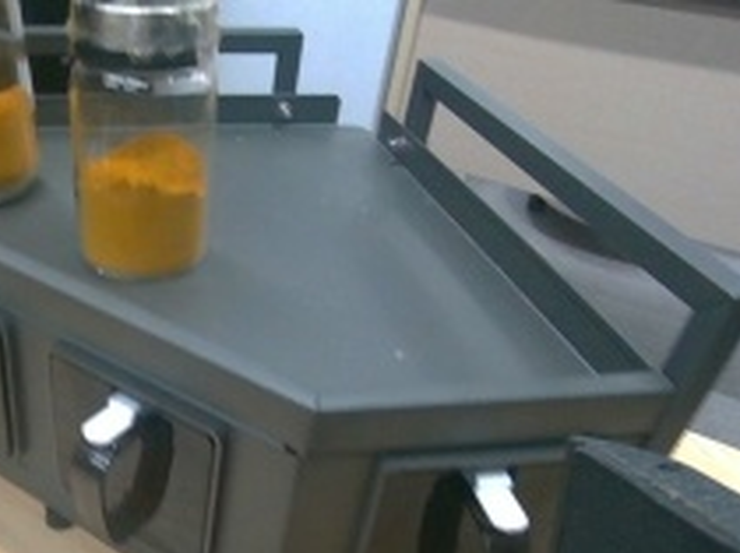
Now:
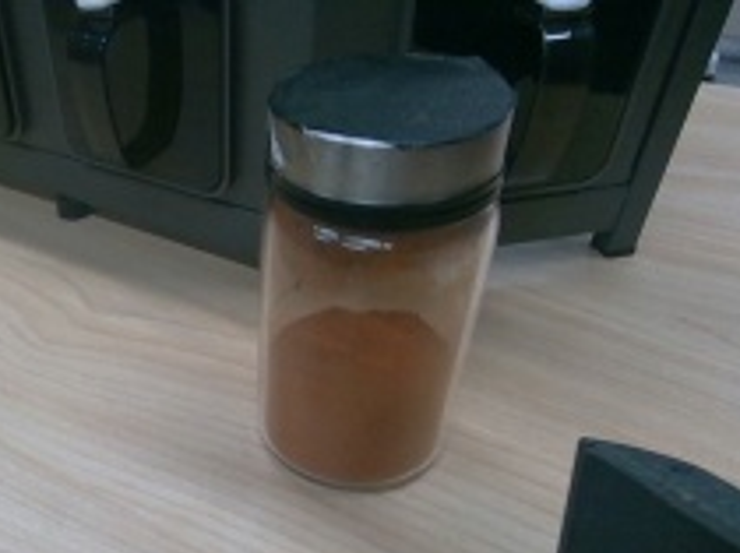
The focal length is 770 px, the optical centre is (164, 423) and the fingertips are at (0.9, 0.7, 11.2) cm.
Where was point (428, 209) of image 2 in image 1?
out of view
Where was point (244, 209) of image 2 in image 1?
out of view
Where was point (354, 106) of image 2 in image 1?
out of view
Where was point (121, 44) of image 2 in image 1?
[120, 461]
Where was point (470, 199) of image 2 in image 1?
out of view
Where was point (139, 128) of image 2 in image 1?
[126, 492]
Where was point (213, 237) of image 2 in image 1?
out of view
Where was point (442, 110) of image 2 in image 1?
out of view
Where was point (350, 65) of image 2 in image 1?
out of view
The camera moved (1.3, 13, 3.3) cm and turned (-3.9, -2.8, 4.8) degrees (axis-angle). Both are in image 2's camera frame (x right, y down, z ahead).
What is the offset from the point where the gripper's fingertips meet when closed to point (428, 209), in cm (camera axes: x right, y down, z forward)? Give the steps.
In image 1: out of view, so can't triangulate
Depth ≈ 17.3 cm
Right of the camera = (x − centre x) × depth / focal length = (428 − 164) × 17.3 / 770 = 5.9 cm
Down from the camera = (y − centre y) × depth / focal length = (209 − 423) × 17.3 / 770 = -4.8 cm
Offset = (right, down, depth) − fingertips = (5.9, -4.8, 17.3) − (0.9, 0.7, 11.2) = (5.0, -5.5, 6.1) cm
Between the fingers? no
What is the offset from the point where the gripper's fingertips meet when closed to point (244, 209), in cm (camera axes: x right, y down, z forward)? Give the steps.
In image 1: out of view, so can't triangulate
Depth ≈ 30.5 cm
Right of the camera = (x − centre x) × depth / focal length = (244 − 164) × 30.5 / 770 = 3.2 cm
Down from the camera = (y − centre y) × depth / focal length = (209 − 423) × 30.5 / 770 = -8.5 cm
Offset = (right, down, depth) − fingertips = (3.2, -8.5, 30.5) − (0.9, 0.7, 11.2) = (2.3, -9.2, 19.3) cm
Between the fingers? no
